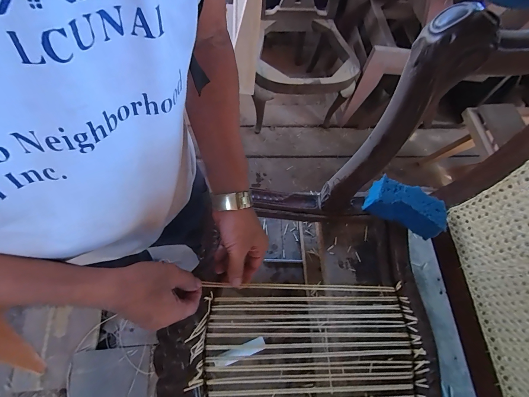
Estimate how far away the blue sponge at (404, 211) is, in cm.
51.4
